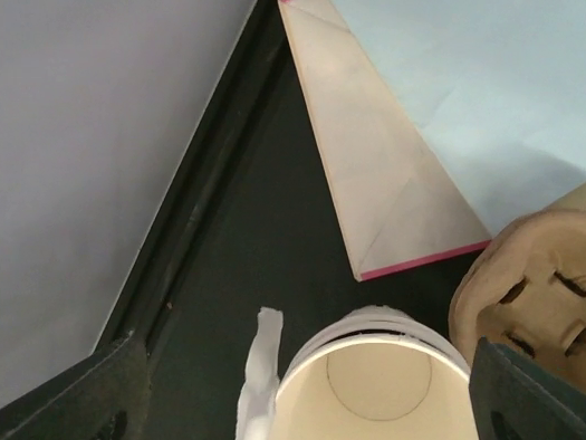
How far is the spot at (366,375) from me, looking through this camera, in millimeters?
255 millimeters.

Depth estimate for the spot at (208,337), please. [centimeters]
32.4 centimeters.

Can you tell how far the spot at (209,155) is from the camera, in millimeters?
348 millimeters.

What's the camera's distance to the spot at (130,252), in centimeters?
36.3 centimeters.

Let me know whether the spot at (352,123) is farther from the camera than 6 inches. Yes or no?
Yes.

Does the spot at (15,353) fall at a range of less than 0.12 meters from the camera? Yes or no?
No.

